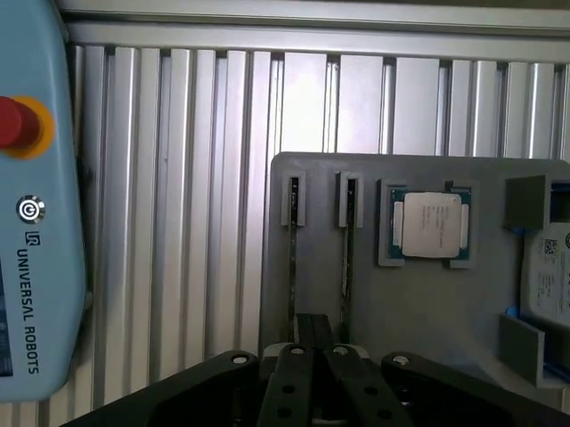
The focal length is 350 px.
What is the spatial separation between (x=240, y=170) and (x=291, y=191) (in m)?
0.051

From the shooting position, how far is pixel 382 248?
9.11 inches

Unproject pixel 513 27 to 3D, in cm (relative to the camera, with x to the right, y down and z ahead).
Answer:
(16.2, -13.5, 24.5)

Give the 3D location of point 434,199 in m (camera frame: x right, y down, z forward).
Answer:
(0.097, -0.012, 0.227)

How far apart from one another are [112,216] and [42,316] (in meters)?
0.077

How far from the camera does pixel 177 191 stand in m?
0.253

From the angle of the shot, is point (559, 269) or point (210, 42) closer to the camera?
point (559, 269)

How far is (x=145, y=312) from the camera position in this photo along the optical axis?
253mm

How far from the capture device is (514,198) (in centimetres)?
22.9

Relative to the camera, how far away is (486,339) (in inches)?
9.48

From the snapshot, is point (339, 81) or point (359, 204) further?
point (339, 81)

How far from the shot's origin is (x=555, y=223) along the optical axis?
20.7cm

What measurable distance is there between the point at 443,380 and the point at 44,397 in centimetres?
25.0

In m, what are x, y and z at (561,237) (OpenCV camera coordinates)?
(0.162, 0.011, 0.202)

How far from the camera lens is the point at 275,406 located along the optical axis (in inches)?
3.02

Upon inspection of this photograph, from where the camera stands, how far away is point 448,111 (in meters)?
0.249

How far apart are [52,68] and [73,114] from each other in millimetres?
48

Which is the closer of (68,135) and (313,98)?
(68,135)

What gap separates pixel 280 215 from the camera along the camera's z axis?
9.57 inches

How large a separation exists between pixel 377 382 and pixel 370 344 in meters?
0.164

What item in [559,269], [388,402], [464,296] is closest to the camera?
[388,402]

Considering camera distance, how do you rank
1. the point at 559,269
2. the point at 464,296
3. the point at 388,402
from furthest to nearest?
1. the point at 464,296
2. the point at 559,269
3. the point at 388,402

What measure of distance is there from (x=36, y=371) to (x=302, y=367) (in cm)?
21.2
